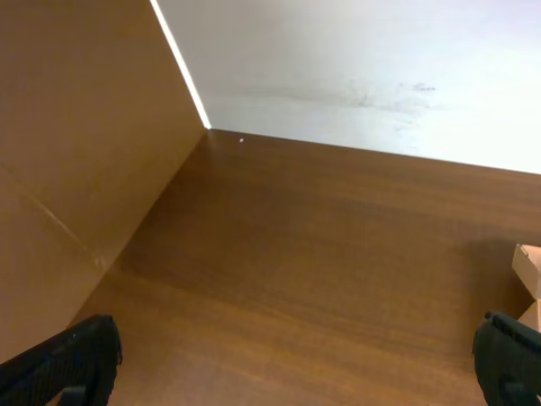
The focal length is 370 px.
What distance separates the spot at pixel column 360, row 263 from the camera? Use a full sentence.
Along the camera's viewing axis, the spot at pixel column 360, row 263 is 641 millimeters out.
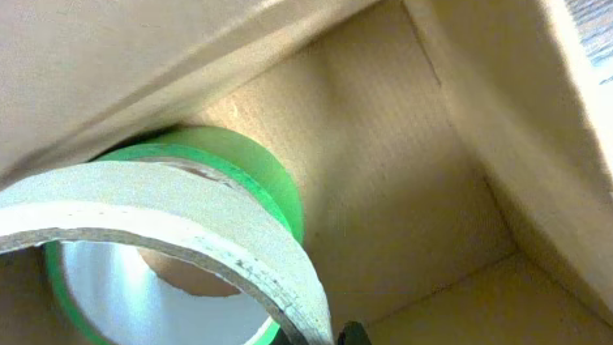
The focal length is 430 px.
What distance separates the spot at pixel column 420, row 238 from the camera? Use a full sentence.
Along the camera's viewing axis, the spot at pixel column 420, row 238 is 197 millimeters out.
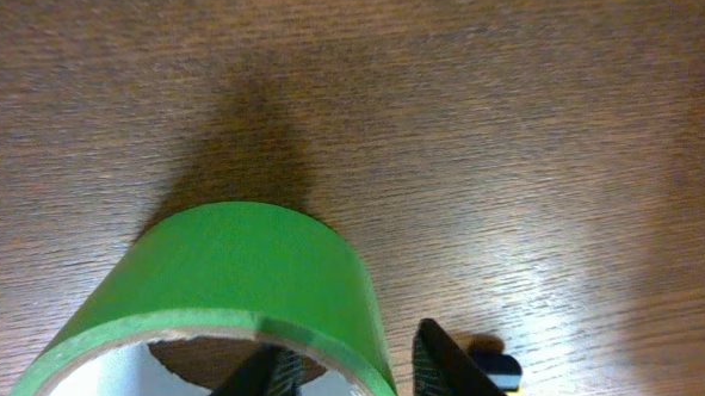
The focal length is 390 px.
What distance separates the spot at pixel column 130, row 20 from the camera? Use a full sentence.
Along the camera's viewing axis, the spot at pixel column 130, row 20 is 98 millimeters out.
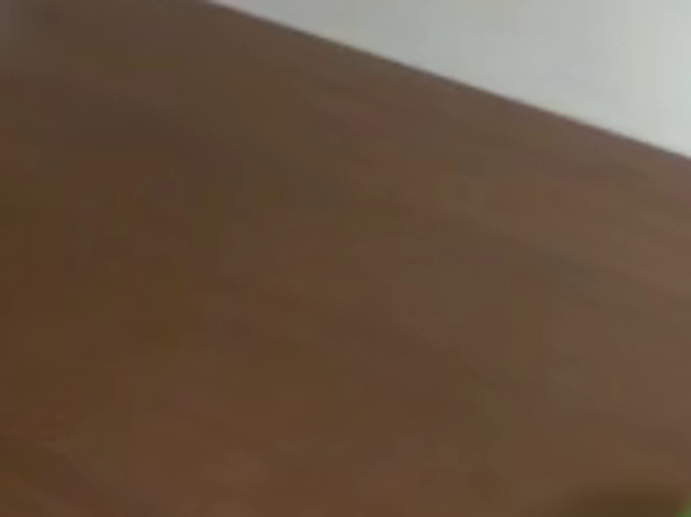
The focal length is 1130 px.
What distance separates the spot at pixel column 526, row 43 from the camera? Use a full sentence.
Along the camera's viewing axis, the spot at pixel column 526, row 43 is 635 millimeters out.
